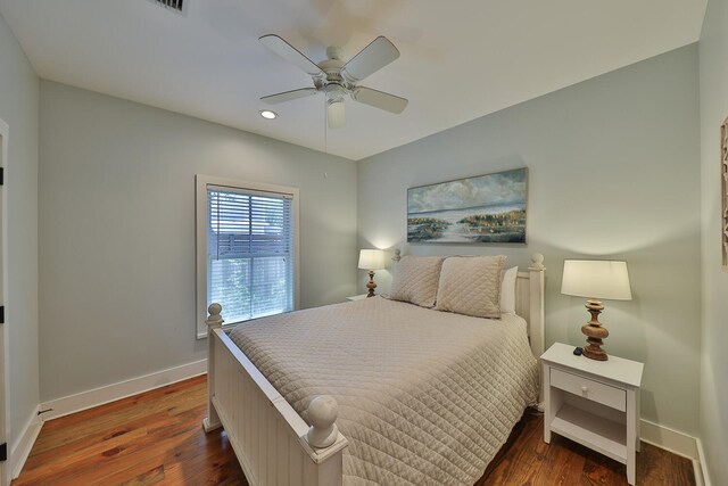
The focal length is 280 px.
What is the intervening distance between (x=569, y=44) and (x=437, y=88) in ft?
2.73

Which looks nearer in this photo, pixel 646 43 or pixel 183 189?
pixel 646 43

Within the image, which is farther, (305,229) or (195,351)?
(305,229)

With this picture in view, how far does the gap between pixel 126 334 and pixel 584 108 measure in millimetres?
4097

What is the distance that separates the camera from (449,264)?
94.9 inches

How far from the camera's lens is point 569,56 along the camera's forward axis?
181 cm

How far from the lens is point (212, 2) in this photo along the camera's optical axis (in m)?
1.41

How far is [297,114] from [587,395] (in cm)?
307

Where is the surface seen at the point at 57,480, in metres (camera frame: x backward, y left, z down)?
(-1.56, 1.71, 1.33)

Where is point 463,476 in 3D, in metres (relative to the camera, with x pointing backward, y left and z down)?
(-1.33, -0.47, 1.10)

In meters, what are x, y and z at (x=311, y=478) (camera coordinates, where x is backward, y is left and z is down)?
(-0.83, 0.16, 0.70)

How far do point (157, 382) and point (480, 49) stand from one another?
3673mm

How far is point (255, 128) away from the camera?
2.97 m

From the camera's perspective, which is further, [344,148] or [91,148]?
[344,148]

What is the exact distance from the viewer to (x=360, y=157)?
3994 millimetres

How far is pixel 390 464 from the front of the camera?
3.41 feet

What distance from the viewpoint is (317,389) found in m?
1.12

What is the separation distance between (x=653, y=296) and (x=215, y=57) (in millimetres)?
3248

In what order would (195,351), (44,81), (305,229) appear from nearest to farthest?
(44,81) < (195,351) < (305,229)

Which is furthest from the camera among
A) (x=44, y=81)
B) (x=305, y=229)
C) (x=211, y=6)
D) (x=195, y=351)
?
(x=305, y=229)

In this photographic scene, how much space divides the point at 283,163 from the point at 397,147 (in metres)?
1.42

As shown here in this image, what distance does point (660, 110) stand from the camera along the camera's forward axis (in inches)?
71.1

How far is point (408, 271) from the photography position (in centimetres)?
269
